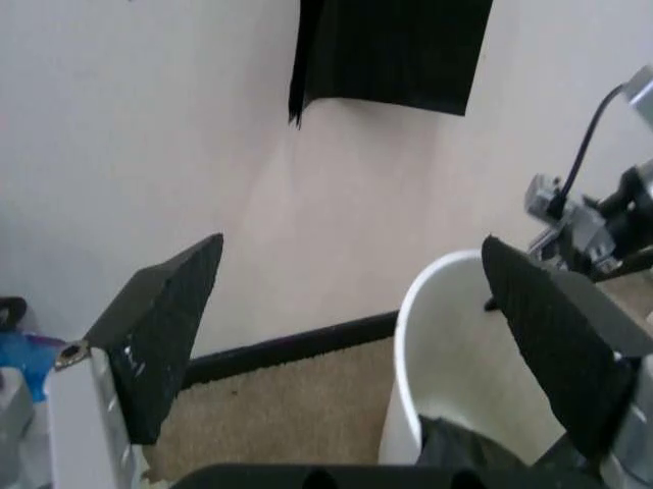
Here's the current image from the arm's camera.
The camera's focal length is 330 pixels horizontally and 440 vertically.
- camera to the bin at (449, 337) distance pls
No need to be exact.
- 476mm
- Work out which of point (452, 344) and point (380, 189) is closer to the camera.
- Point (452, 344)
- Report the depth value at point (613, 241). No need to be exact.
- 305mm
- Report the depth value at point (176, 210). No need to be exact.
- 490mm
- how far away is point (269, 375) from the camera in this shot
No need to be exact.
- 664mm
